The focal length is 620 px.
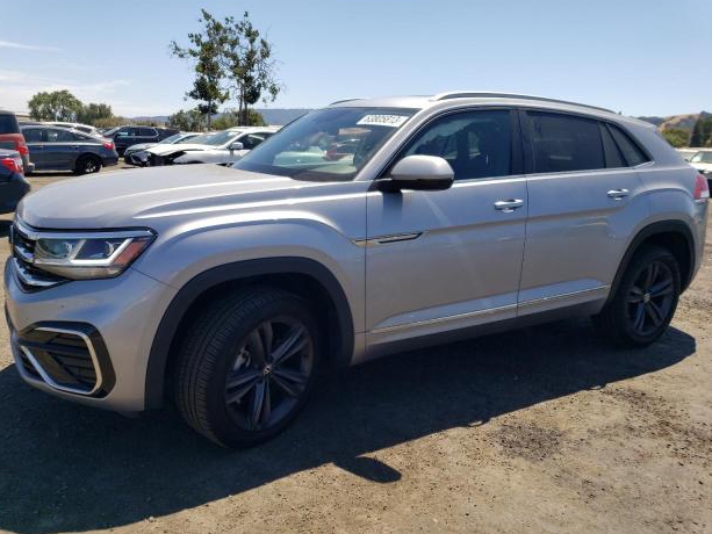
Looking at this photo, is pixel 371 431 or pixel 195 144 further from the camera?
pixel 195 144

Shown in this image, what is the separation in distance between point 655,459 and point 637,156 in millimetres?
2227

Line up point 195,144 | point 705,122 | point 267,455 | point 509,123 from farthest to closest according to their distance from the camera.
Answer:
1. point 705,122
2. point 195,144
3. point 509,123
4. point 267,455

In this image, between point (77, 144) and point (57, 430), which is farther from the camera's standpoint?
point (77, 144)

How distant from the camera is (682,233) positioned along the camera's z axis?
15.1ft

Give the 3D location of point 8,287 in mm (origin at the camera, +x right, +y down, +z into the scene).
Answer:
(-1666, 97, 2960)

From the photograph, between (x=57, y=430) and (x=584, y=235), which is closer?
(x=57, y=430)

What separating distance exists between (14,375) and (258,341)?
185 cm

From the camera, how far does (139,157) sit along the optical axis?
1909 cm

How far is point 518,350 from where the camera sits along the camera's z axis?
15.2ft

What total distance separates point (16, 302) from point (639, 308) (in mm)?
4028

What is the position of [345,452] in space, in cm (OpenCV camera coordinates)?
(-5, 92, 308)

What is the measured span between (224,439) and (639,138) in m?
3.53

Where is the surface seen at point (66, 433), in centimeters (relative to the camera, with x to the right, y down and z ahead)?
(-148, 85, 316)

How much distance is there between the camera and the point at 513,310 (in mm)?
3784

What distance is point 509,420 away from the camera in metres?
3.49

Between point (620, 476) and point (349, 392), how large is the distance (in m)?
1.56

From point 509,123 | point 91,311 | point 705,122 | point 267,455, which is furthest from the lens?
point 705,122

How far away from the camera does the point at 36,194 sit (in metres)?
3.30

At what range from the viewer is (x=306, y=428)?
3.30 meters

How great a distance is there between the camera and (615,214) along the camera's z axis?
13.5 ft

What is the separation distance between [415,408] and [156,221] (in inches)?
72.5

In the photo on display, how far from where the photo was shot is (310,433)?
3255 mm
